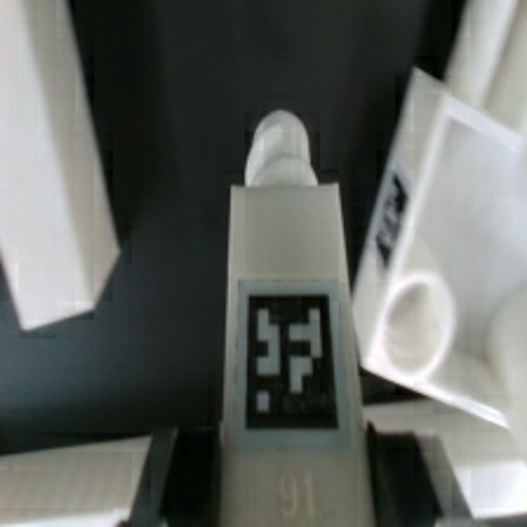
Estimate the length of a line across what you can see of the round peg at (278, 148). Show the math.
True span ≈ 1.6 cm
Edges: (252, 148), (309, 148)
Span in the image = 309 - 252 = 57 px
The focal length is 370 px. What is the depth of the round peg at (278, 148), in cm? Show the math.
Depth = focal length · true span / span in the image = 370 · 1.6 / 57 = 10.4 cm
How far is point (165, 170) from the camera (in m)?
0.171
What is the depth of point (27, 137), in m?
0.136
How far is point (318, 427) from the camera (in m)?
0.069
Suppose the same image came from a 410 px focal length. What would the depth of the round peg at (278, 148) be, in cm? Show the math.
Depth = focal length · true span / span in the image = 410 · 1.6 / 57 = 11.5 cm
